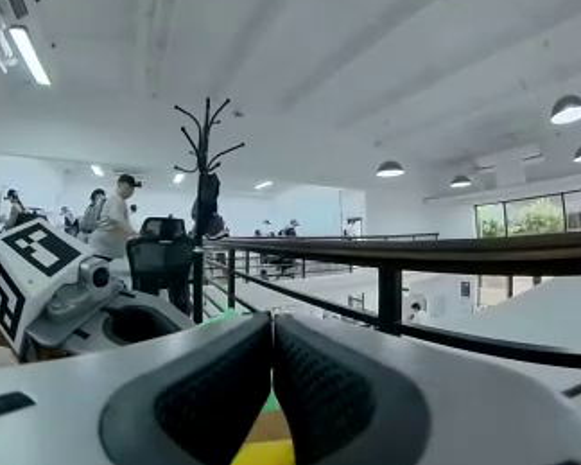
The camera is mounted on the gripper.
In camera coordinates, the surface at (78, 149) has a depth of 4.35 m.
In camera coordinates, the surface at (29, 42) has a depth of 1.85 m.
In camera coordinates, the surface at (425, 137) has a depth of 6.93 m.
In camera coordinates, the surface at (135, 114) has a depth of 4.69 m.
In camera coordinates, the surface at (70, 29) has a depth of 2.48 m.
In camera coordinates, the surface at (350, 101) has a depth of 5.58 m.
